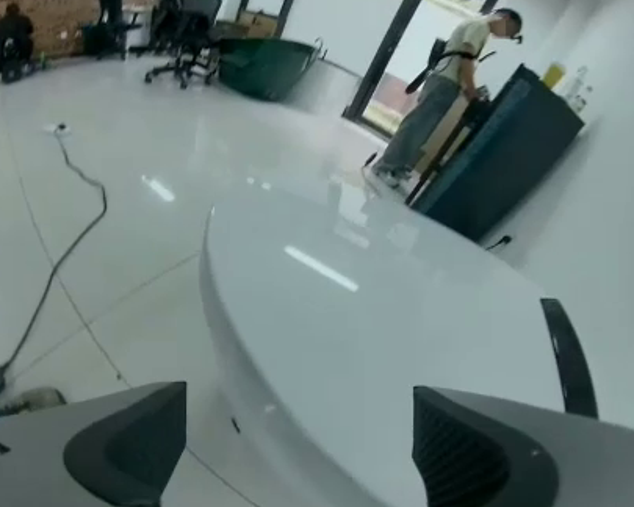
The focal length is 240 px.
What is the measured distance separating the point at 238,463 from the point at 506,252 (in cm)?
122.7

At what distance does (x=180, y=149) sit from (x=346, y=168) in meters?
1.143

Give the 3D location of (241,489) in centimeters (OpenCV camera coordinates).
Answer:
(-14.6, 49.0, 33.9)

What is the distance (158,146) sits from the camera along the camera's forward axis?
1.040m

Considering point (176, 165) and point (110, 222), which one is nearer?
point (110, 222)

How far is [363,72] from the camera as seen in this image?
2.781m

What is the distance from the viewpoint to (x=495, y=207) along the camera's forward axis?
1101 mm

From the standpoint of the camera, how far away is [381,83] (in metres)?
2.772

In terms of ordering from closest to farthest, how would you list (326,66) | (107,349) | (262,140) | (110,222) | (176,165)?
1. (107,349)
2. (110,222)
3. (176,165)
4. (262,140)
5. (326,66)

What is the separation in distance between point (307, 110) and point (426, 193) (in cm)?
209.3

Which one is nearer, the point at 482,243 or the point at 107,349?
the point at 107,349

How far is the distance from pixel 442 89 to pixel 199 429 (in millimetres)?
2209

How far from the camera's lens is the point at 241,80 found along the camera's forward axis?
2199 mm

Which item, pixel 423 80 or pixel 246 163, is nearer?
pixel 246 163

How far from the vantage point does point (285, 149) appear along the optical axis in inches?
61.11

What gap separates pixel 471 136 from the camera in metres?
1.026

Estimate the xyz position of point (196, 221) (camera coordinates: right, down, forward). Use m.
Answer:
(-0.437, -0.123, 0.797)

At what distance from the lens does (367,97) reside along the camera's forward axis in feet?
9.603

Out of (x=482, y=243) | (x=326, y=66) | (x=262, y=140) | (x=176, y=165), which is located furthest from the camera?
(x=326, y=66)

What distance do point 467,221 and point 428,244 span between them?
115.4 cm

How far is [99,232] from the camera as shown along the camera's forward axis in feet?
1.942

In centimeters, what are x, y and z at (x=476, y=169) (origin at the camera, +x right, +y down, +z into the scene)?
(80.6, -43.0, 106.6)

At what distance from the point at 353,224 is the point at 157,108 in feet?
6.257
